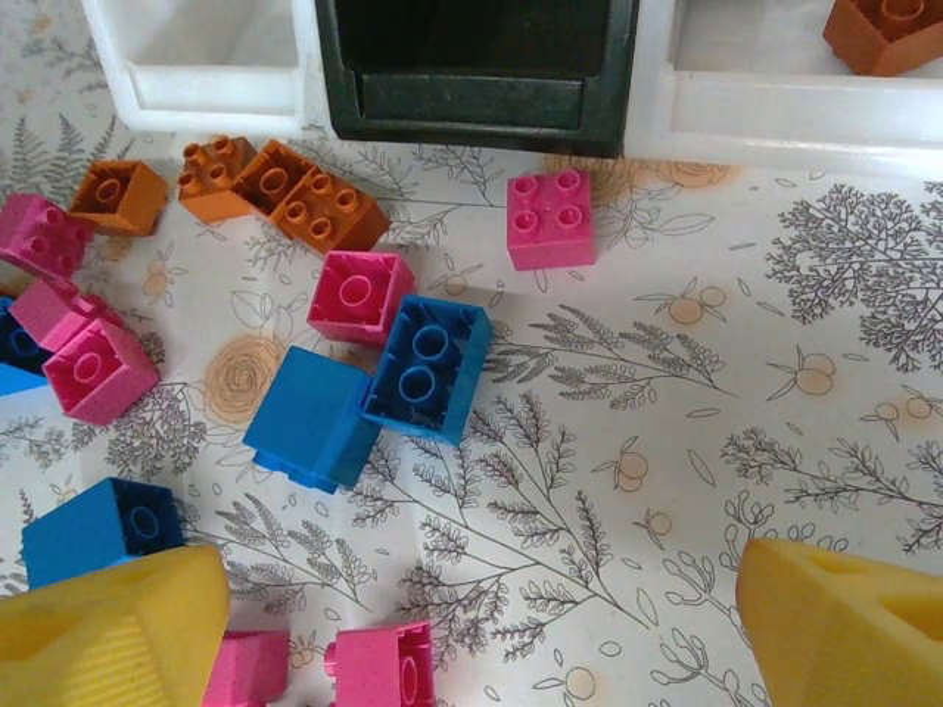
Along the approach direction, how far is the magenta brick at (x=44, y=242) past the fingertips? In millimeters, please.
202 millimeters.
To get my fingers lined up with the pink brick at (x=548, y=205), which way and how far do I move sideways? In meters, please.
Right 0.027 meters.
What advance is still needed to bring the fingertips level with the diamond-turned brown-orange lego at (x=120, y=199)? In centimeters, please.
21.2 centimeters.
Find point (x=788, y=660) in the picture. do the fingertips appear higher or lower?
Higher.
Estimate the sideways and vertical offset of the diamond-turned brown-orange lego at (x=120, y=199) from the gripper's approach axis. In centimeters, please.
Left 17.1 centimeters, up 2.3 centimeters.
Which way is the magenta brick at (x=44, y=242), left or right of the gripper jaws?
Left.
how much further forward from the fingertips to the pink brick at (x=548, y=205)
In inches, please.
5.9 inches.
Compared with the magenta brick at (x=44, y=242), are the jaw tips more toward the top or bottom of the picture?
Bottom.
